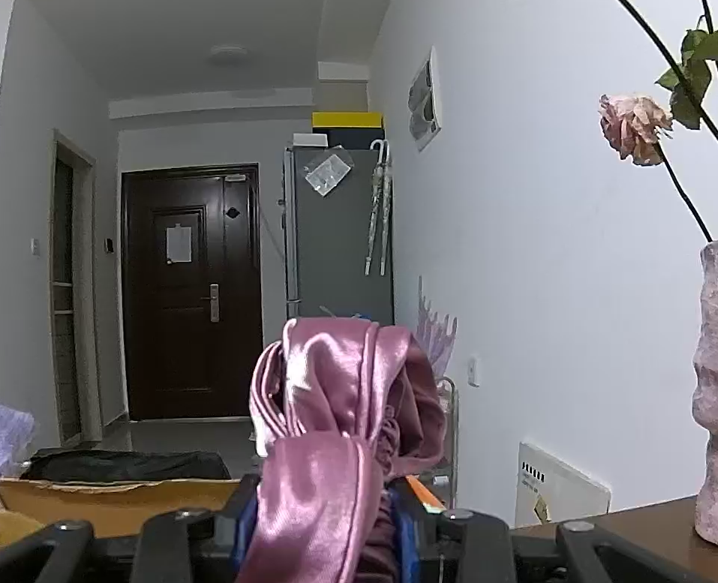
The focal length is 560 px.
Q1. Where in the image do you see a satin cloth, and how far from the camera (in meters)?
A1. column 339, row 439, 0.1 metres

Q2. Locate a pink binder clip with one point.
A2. I can't find the pink binder clip in this picture.

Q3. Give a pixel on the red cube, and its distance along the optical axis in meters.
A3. I'd need a view that shows the red cube, and this one doesn't.

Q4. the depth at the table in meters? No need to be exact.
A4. Around 0.4 metres.

